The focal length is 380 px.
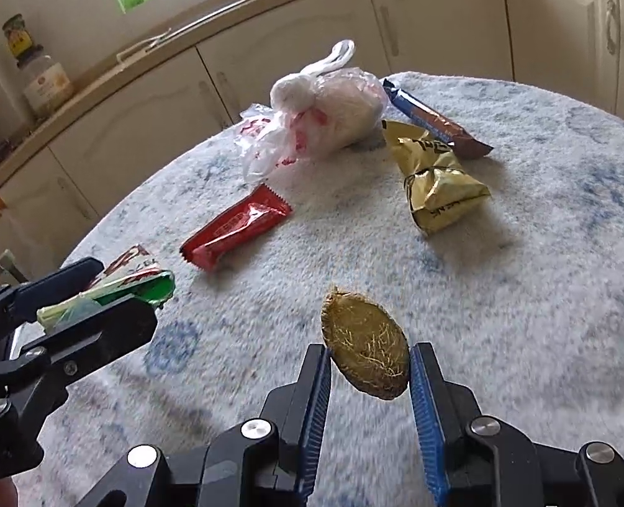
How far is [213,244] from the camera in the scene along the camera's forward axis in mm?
234

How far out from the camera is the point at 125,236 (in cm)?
32.7

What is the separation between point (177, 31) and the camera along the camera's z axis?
34.75 inches

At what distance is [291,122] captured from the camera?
0.25 meters

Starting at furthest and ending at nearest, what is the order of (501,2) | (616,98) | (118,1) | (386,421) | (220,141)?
(118,1), (501,2), (616,98), (220,141), (386,421)

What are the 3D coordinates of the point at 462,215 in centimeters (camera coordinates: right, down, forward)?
(8.0, -2.0, 19.2)

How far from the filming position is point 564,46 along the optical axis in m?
0.75

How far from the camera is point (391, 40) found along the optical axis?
864 millimetres

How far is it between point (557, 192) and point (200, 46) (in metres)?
0.82

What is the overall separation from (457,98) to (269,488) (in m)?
0.30

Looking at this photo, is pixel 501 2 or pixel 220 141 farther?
pixel 501 2

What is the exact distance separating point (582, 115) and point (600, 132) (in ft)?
0.08

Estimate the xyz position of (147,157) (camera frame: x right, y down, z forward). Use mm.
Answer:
(-416, -236, 876)

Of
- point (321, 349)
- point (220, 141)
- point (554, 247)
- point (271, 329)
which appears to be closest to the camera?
point (321, 349)

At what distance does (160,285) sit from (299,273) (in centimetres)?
8.1

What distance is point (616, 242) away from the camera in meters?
0.14

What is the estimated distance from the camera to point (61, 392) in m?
0.11

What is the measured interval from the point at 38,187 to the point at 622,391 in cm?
112.4

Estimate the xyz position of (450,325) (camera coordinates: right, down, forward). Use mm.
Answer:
(58, 31, 153)

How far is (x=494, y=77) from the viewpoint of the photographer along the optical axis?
0.99 meters

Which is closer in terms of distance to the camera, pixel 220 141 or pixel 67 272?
pixel 67 272

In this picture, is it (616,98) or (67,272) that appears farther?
(616,98)

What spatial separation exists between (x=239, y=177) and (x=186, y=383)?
0.18m
